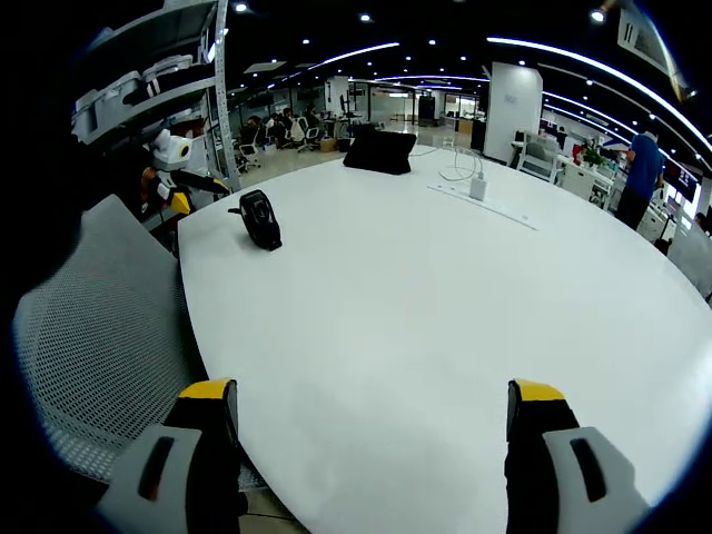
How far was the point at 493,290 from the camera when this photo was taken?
0.901ft

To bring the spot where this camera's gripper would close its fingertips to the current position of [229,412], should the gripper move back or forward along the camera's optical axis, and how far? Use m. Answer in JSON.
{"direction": "back", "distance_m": 0.050}

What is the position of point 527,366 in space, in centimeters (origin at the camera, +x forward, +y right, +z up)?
(18.8, 16.8, -9.6)

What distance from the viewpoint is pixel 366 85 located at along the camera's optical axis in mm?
4781

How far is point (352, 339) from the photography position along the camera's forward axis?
233 millimetres

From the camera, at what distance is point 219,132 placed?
32.64 inches

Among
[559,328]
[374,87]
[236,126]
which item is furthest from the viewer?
[374,87]

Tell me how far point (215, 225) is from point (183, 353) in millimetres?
342

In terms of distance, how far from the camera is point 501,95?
355.6 centimetres

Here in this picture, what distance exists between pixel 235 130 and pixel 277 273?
18.829ft

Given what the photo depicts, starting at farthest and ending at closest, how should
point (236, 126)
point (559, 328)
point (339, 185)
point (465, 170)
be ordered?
point (236, 126) → point (465, 170) → point (339, 185) → point (559, 328)

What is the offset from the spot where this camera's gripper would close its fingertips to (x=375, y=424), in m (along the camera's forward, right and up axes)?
(0.039, 0.005, -0.061)

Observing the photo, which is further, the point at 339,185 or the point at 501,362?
the point at 339,185

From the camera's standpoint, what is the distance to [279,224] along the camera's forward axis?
1.434 feet

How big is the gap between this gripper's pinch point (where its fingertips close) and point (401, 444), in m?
0.081

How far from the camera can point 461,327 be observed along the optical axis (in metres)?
0.236

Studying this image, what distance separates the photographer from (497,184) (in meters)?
0.621

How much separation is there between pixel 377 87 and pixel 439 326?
6.815 metres

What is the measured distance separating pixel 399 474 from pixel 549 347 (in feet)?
0.681

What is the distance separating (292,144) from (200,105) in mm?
4002

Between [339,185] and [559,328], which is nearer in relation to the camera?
[559,328]

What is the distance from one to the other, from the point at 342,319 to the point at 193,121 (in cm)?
143.3

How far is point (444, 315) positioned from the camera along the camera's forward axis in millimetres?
251

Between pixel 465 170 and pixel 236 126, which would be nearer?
pixel 465 170

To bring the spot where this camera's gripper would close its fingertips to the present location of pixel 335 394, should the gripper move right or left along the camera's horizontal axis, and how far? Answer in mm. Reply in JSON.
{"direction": "left", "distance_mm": 30}

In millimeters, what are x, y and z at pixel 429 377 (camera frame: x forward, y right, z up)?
(195, 59, -95)

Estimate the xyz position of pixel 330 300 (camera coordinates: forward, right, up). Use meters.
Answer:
(0.275, -0.040, -0.032)
